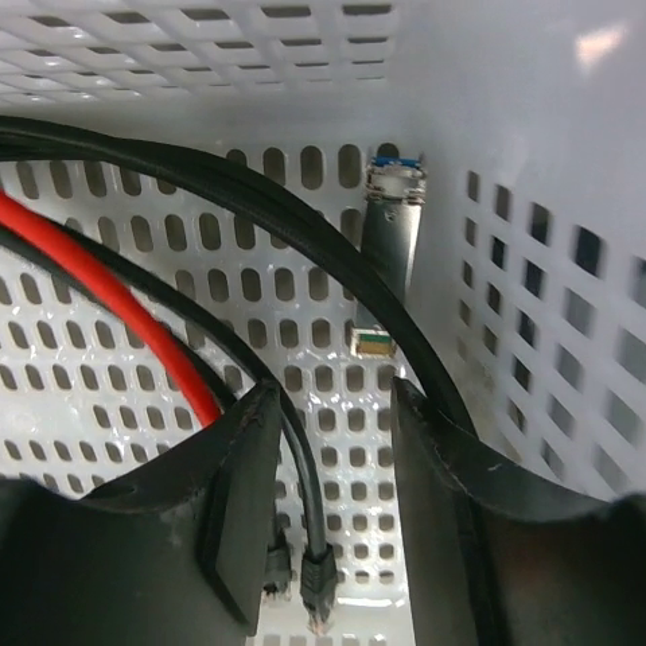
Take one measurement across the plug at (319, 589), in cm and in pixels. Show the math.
True size ≈ 1.3 cm
Endpoints: (300, 589), (334, 589)
Size in the image = 334 - 300 = 34 px
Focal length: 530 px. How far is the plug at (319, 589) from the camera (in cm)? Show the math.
Depth = focal length * true size / size in the image = 530 * 1.3 / 34 = 20.3 cm
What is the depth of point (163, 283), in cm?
14.7
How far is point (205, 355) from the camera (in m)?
0.164
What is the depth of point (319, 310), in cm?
15.5
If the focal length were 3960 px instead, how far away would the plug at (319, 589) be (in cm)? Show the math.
Depth = focal length * true size / size in the image = 3960 * 1.3 / 34 = 151.4 cm
